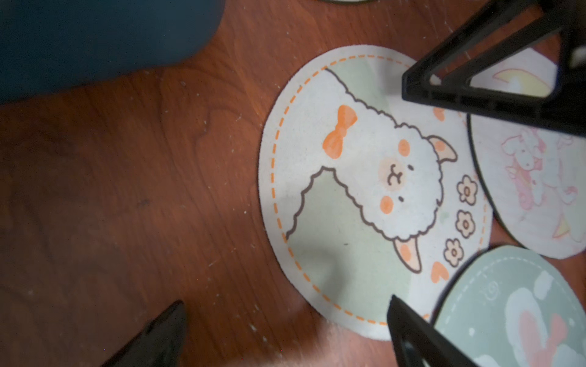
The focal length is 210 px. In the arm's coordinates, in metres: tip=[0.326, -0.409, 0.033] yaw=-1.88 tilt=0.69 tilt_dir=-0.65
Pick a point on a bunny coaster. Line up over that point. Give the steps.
Bunny coaster: at (377, 213)
Going straight down, the gripper lands at: (281, 294)
Gap right in the picture ~ 0.062 m
Gap up in the picture ~ 0.041 m
Picture right, in the arm's axes = (cos(yaw), sin(yaw)) = (cos(-1.88), sin(-1.88)) = (-0.304, -0.953)
Picture up, in the arm's axes = (-sin(yaw), cos(yaw)) = (0.953, -0.304)
Move = gap right * picture right + gap up * picture up = 0.062 * (-0.304, -0.953) + 0.041 * (0.953, -0.304) = (0.020, -0.072) m
New position = tip + move = (0.326, -0.409) + (0.020, -0.072) = (0.346, -0.481) m
Distance to move = sqrt(0.020**2 + (-0.072)**2) = 0.075 m
Lined up to begin with (within 0.02 m)? 0.075 >= 0.02, so no
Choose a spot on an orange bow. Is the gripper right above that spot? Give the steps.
Orange bow: at (332, 146)
Going straight down, the gripper lands at: (281, 294)
Gap right in the picture ~ 0.032 m
Gap up in the picture ~ 0.080 m
Picture right, in the arm's axes = (cos(yaw), sin(yaw)) = (cos(-1.88), sin(-1.88)) = (-0.304, -0.953)
Picture up, in the arm's axes = (-sin(yaw), cos(yaw)) = (0.953, -0.304)
Move = gap right * picture right + gap up * picture up = 0.032 * (-0.304, -0.953) + 0.080 * (0.953, -0.304) = (0.067, -0.055) m
New position = tip + move = (0.326, -0.409) + (0.067, -0.055) = (0.393, -0.464) m
Distance to move = sqrt(0.067**2 + (-0.055)**2) = 0.087 m
Lined up (within 0.02 m)? 0.087 >= 0.02, so no
